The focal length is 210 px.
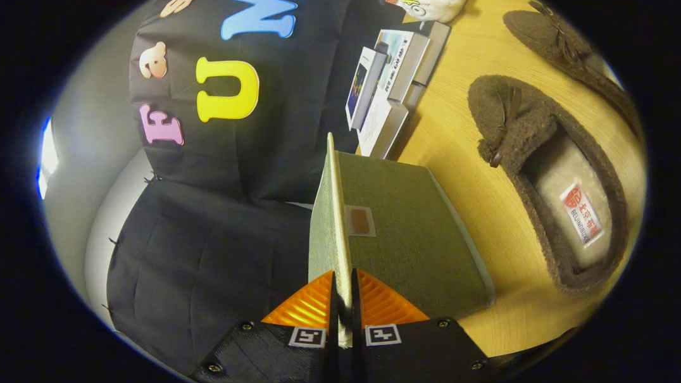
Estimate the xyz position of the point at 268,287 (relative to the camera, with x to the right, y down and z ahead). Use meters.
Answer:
(-0.301, 0.455, 0.736)

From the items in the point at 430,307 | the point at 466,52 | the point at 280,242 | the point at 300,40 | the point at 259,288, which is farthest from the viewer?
the point at 280,242

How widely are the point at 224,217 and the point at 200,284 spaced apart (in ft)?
1.372

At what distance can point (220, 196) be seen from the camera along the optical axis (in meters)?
1.028

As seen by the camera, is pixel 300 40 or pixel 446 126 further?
pixel 300 40

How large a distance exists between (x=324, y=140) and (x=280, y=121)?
22.0 centimetres

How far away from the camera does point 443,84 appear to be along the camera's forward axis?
293 mm

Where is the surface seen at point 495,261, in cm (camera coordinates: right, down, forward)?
(18.8, 9.8, 18.7)

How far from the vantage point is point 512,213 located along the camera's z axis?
0.179 m

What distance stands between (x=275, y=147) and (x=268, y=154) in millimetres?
64

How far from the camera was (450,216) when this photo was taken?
24.5 cm

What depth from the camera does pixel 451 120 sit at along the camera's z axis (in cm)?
28.9

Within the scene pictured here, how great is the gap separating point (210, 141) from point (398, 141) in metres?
0.902

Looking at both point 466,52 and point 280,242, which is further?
point 280,242

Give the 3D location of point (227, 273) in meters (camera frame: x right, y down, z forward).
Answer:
(-0.483, 0.399, 0.729)

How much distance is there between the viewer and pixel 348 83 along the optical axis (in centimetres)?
68.9

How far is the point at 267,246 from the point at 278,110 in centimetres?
69.0

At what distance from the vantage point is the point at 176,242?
743 mm

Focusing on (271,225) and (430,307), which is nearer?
(430,307)

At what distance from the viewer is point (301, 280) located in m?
0.801

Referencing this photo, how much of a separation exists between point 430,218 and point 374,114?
0.316 meters

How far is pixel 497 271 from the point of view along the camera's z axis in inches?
7.03

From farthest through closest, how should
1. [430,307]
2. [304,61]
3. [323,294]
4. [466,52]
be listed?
[304,61] > [466,52] > [430,307] > [323,294]
